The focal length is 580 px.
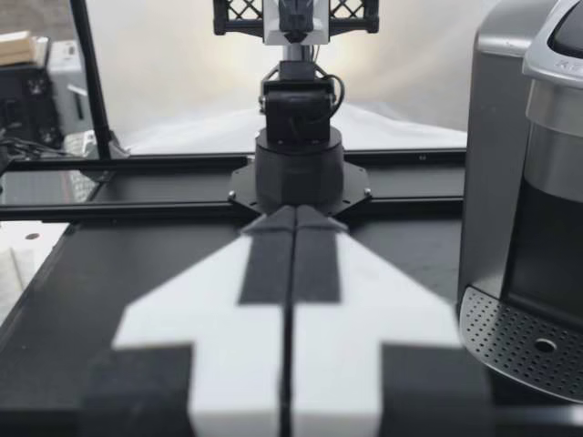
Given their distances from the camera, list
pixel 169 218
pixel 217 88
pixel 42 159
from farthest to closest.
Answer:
pixel 217 88, pixel 42 159, pixel 169 218

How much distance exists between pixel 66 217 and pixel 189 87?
0.420m

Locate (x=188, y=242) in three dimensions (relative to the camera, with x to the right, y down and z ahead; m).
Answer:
(-0.132, 0.020, 0.762)

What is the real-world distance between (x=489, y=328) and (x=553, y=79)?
9.91 inches

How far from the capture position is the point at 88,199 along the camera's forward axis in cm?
88.6

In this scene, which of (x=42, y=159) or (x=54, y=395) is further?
(x=42, y=159)

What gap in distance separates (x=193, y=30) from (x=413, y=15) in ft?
1.331

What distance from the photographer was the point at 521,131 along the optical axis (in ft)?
1.619

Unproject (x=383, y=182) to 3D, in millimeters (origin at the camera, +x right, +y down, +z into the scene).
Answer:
(144, -68, 884)

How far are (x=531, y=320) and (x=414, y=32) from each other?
0.680 metres

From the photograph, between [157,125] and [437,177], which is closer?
[437,177]

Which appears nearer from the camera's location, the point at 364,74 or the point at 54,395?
the point at 54,395

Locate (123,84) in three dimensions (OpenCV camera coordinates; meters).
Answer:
(-0.310, -0.269, 1.087)

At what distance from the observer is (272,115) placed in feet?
2.430

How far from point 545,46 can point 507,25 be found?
7.4 cm

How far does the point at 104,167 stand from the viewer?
3.211 ft

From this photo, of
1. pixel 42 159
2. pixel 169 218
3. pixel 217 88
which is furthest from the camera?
pixel 217 88

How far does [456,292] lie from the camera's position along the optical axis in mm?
626

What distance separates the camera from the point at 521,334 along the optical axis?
0.540m

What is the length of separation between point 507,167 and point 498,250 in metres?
0.089

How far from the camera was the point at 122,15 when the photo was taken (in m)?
1.034

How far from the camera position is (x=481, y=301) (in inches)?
22.92

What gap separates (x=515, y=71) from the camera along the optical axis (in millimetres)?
474
